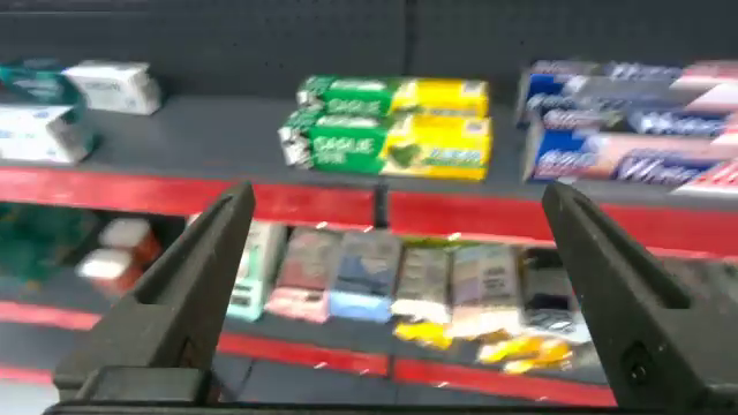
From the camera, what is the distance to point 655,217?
12.02 inches

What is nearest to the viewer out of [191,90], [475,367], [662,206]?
[662,206]

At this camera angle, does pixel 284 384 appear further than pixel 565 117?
Yes

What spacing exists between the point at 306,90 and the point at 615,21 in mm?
404

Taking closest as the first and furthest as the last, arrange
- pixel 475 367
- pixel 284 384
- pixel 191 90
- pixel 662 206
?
pixel 662 206 < pixel 191 90 < pixel 475 367 < pixel 284 384

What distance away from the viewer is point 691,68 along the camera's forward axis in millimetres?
340

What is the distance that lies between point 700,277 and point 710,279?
2.2 centimetres

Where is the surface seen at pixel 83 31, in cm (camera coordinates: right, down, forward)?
(-44.9, -30.3, 62.9)

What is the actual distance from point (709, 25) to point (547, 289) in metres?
0.408

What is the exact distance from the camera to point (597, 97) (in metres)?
0.347

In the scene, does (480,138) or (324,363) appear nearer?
(480,138)

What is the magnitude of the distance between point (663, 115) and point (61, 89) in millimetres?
648

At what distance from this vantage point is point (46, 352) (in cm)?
107.3

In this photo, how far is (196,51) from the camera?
2.004ft

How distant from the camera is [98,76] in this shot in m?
0.468

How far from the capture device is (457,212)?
13.36 inches

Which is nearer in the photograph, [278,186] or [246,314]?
[278,186]

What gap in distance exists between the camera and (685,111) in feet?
0.959

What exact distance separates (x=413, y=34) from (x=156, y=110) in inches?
14.22

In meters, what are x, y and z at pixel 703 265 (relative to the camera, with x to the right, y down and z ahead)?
(0.638, 0.093, 0.679)

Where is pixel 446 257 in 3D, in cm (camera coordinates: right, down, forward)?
(17.7, 8.7, 74.8)

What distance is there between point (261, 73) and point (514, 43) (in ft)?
1.154

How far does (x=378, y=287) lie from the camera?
0.706 meters
